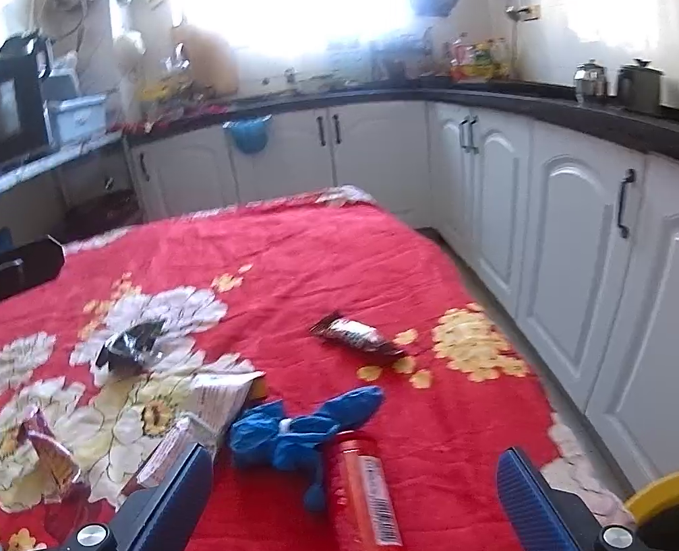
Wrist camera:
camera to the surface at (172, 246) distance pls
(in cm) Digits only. 60.0
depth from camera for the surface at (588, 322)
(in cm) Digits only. 75.5
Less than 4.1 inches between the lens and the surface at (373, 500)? no
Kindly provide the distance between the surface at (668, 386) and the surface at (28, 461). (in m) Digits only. 0.837
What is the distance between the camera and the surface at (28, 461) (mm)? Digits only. 229
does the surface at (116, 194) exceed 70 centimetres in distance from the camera yes
